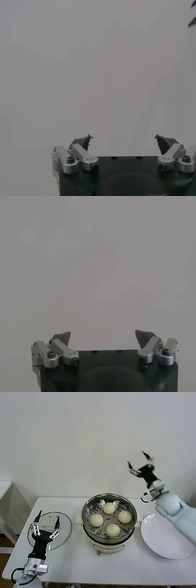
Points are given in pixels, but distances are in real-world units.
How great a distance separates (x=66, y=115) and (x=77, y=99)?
0.220 feet

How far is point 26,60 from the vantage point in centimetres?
62.2

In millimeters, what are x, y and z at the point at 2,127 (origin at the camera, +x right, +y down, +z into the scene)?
(-323, 99, 626)

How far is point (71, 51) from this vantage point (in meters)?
0.610

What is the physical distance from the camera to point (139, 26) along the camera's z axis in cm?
58.9

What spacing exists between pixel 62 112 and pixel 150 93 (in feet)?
1.008

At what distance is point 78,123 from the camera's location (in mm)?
607

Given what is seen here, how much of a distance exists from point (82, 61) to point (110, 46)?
109 millimetres

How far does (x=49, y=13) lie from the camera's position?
0.612m

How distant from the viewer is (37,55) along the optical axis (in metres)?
0.618

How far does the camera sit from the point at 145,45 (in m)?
0.591

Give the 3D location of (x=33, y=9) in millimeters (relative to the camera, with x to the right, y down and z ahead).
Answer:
(-219, -301, 618)

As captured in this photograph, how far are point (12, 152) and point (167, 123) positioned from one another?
532mm

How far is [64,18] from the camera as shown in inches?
23.94

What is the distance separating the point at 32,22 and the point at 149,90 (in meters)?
0.464

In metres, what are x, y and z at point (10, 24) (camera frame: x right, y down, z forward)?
(-0.300, -0.252, 0.630)

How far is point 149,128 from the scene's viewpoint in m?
0.580

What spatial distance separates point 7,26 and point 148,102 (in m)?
0.553
